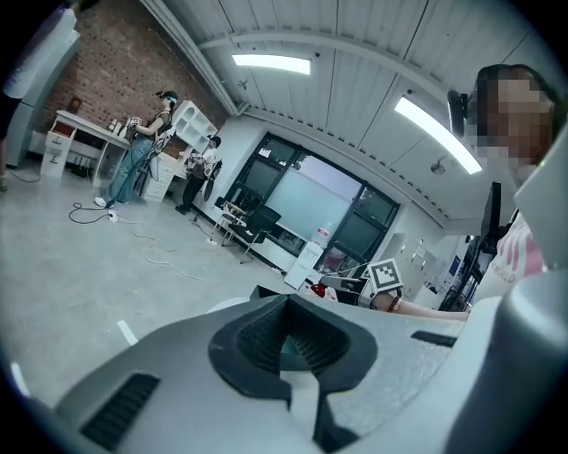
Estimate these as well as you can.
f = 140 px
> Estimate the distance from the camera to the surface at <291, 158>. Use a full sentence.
Along the camera's viewing axis, the surface at <291, 158> is 3.1m out.
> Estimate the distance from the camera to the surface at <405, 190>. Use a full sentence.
Along the camera's viewing axis, the surface at <405, 190> is 2.3m out.
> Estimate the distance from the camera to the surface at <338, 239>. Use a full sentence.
Along the camera's viewing axis, the surface at <338, 239> is 2.9m out.
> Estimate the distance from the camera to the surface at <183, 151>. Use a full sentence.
Along the camera's viewing axis, the surface at <183, 151> is 2.5m out.
